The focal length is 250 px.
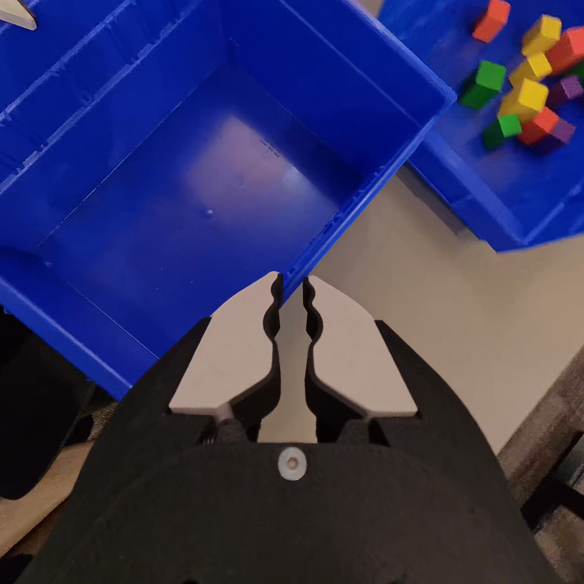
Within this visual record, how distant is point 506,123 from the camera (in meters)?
0.24

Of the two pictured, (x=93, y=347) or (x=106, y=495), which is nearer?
(x=106, y=495)

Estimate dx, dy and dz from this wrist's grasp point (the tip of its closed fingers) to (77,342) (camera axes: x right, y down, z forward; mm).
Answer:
(-148, 42, 23)

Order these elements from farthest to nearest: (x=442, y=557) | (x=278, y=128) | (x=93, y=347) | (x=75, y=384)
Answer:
(x=75, y=384)
(x=278, y=128)
(x=93, y=347)
(x=442, y=557)

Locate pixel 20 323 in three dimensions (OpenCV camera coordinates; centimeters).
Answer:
(-29.4, 3.4, 26.6)

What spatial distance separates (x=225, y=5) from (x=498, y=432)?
0.45m

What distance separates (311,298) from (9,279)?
8.44 inches

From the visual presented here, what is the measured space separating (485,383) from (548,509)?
56.81 inches

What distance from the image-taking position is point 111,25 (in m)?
0.16

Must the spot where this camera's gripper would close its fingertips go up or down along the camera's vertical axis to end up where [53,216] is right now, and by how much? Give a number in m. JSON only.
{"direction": "up", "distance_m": 0.057}

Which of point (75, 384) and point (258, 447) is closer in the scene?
point (258, 447)

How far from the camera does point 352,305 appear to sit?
0.10 meters

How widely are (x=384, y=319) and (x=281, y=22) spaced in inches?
9.99

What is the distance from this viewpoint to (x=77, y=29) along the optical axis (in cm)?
15.1

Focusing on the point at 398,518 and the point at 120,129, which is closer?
the point at 398,518

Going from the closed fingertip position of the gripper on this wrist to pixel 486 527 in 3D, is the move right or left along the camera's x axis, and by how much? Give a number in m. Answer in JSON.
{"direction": "right", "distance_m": 0.033}

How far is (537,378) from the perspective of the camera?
0.25 meters

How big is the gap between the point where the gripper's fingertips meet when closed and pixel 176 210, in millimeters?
155

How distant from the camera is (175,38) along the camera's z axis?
19.0 cm

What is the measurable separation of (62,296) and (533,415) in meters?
1.66

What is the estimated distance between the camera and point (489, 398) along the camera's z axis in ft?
0.81

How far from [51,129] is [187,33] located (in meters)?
0.13

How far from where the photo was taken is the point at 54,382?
26.4cm

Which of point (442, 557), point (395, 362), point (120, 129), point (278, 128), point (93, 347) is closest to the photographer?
point (442, 557)

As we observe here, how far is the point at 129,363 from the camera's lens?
18.9 centimetres

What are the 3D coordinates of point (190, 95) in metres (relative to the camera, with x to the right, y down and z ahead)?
(-0.097, -0.188, 0.234)

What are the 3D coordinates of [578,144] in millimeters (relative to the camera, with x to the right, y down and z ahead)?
(305, -157, 260)
